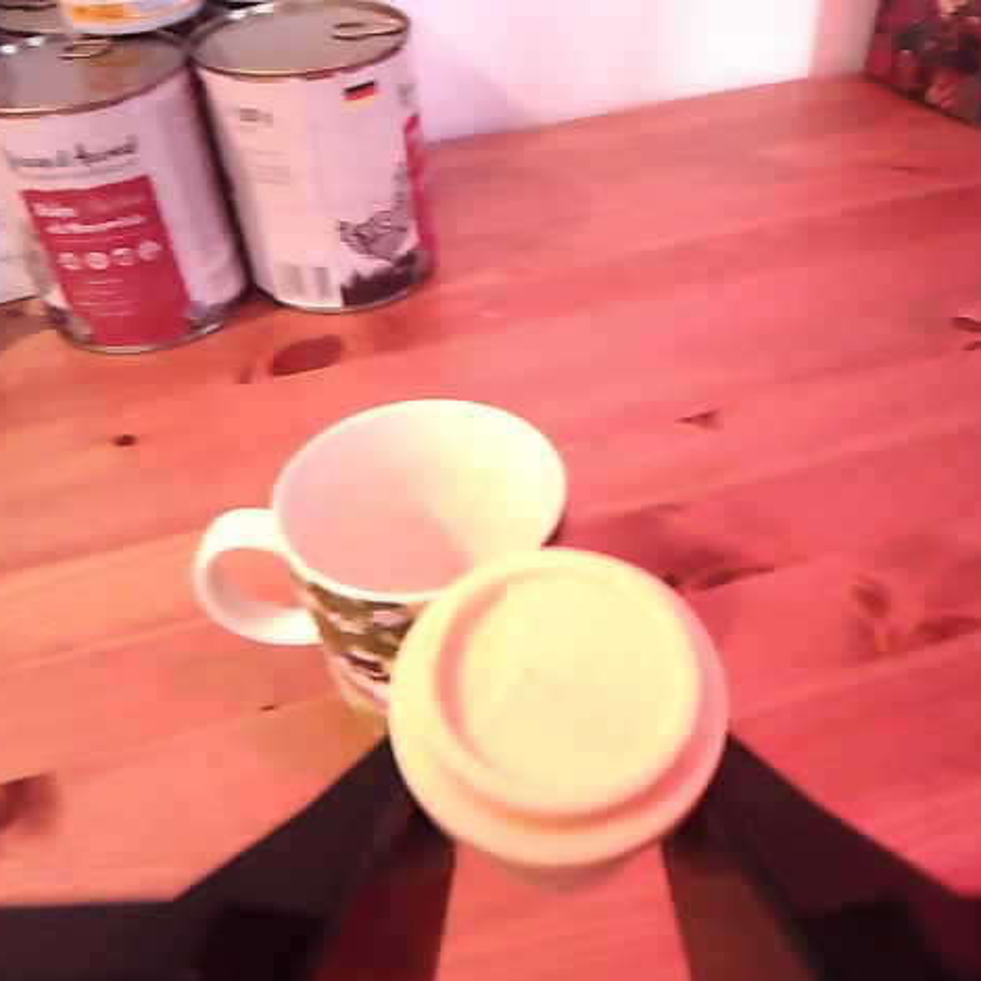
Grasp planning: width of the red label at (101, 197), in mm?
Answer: 54
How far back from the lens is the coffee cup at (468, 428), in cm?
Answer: 26.5
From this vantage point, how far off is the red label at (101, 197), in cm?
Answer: 41.1
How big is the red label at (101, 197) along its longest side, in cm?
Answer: 7.7
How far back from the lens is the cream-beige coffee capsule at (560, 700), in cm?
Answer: 9.4
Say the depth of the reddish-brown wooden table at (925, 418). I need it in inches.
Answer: 15.7
